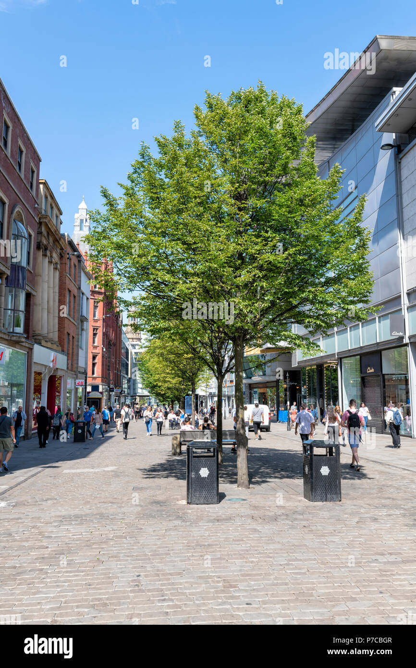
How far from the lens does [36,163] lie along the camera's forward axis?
95.5ft

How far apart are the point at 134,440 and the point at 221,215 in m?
18.0

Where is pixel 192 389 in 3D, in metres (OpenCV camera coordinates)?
(-1.32, 4.66, 42.56)

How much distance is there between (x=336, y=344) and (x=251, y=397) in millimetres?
34645

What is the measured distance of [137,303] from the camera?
41.9 ft

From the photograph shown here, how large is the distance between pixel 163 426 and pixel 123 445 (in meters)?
18.3

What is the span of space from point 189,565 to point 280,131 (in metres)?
9.37

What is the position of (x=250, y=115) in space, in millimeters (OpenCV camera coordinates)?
(983, -5116, 11742)

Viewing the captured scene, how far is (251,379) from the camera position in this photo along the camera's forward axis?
62.6 m

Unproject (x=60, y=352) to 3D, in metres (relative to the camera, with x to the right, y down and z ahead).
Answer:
(-10.75, 1.38, 36.66)

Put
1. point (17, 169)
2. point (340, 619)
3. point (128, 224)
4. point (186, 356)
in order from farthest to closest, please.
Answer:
point (186, 356) → point (17, 169) → point (128, 224) → point (340, 619)

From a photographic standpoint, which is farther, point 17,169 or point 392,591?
point 17,169

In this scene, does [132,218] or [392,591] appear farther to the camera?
[132,218]

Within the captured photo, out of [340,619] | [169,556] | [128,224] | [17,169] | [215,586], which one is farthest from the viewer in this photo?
[17,169]

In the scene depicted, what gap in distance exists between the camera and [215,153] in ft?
40.1

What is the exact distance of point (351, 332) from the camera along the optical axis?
1231 inches

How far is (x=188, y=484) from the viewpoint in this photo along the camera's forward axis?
369 inches

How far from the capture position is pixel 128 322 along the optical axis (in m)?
14.7

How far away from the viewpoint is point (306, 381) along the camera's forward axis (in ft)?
147

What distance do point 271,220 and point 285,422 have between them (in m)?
36.2

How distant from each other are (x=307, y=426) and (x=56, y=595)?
42.6 feet

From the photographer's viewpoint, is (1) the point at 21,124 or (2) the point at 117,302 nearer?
(2) the point at 117,302

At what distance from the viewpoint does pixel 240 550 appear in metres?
6.43
